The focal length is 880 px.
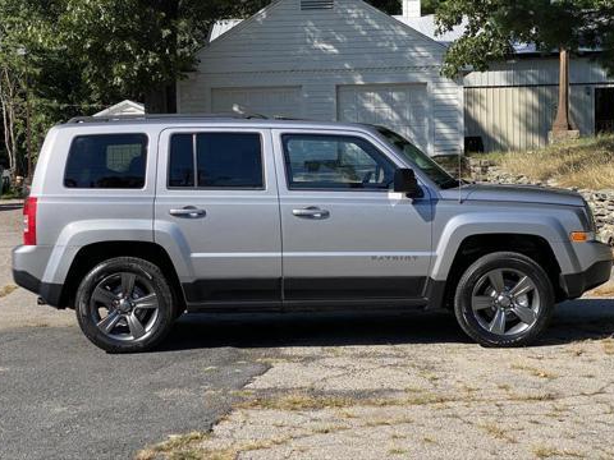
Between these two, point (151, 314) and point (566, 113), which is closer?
point (151, 314)

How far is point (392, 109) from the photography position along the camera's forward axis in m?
21.1

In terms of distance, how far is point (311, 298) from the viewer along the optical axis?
7.23 m

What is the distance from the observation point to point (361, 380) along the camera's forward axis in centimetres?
637

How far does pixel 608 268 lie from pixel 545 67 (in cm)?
2087

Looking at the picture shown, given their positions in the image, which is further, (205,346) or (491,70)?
(491,70)

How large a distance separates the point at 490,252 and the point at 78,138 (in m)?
3.54

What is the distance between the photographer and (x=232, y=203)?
23.3 ft

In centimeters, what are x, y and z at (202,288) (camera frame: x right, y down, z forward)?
(-85, 47, 717)

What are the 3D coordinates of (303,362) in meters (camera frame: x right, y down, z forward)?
(-0.03, 1.04, 6.97)

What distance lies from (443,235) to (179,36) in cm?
1551

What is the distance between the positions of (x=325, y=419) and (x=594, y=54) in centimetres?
1325

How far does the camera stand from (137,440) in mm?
5083

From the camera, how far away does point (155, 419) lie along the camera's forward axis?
547cm

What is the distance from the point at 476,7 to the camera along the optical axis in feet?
51.7

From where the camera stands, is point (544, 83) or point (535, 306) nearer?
point (535, 306)

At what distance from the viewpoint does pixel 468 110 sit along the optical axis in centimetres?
2740

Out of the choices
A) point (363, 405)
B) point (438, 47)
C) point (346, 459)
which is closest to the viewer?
point (346, 459)

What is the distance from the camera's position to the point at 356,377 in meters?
6.45

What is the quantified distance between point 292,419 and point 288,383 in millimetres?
851

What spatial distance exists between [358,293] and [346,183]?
0.90 meters

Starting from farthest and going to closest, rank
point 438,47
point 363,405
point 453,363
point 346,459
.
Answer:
point 438,47 → point 453,363 → point 363,405 → point 346,459

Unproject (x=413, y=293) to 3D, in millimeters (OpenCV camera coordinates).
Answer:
(874, 518, 7249)
